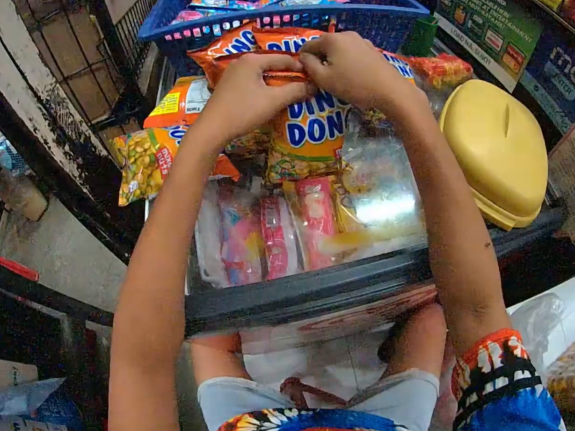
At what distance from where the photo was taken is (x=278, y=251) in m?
0.45

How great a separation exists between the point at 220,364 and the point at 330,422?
0.28 meters

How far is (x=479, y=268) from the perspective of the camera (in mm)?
217

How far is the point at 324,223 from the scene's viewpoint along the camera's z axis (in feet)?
1.49

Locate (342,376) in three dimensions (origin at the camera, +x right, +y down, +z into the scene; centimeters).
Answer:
(20.4, 57.6, 90.8)

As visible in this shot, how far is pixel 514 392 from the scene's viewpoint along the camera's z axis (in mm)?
140

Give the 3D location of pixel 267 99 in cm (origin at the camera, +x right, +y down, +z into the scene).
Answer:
(-1.7, -10.1, 23.5)

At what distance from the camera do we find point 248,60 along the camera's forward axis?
0.23 metres

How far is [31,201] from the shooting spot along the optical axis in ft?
4.50

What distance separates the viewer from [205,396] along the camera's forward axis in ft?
1.56

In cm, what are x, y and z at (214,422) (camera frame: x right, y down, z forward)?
(-13.8, 40.0, 43.8)

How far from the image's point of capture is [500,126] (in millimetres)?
286

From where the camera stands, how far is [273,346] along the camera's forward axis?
93.0cm
